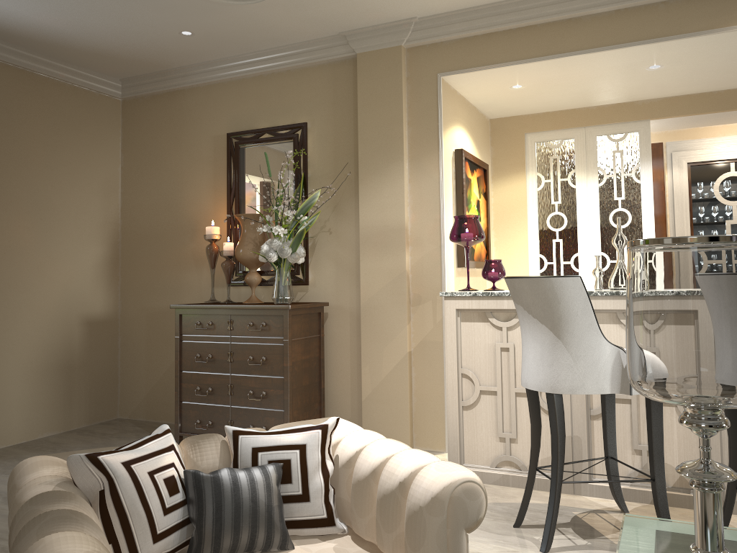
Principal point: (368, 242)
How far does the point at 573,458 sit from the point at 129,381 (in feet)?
10.0

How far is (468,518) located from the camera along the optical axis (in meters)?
1.25

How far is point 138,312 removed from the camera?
4.43 m

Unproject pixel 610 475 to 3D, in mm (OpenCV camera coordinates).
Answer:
(870, 837, 2289)

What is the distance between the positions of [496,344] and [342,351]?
3.66 ft

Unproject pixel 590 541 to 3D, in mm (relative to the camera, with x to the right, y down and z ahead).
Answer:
(784, 1055, 2251)

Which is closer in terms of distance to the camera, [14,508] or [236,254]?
[14,508]

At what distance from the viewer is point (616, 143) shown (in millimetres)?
4179

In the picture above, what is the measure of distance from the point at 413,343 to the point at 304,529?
7.10 ft

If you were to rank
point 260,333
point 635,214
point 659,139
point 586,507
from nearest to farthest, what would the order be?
point 586,507
point 260,333
point 635,214
point 659,139

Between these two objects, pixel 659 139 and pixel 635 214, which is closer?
pixel 635 214

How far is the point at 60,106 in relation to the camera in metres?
4.13

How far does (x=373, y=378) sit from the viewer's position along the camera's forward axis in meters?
3.58

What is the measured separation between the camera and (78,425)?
164 inches

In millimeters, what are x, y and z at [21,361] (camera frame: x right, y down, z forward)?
(-2077, 710, 3811)

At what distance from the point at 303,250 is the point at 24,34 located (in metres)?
2.05

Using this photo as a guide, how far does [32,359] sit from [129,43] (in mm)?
2005

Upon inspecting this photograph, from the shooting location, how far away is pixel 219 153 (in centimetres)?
420

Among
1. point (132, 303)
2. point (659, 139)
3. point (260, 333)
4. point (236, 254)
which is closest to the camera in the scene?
point (260, 333)

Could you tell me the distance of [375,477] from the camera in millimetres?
1426

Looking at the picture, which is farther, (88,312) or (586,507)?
(88,312)

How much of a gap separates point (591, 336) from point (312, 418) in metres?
1.89

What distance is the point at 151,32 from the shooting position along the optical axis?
12.0ft
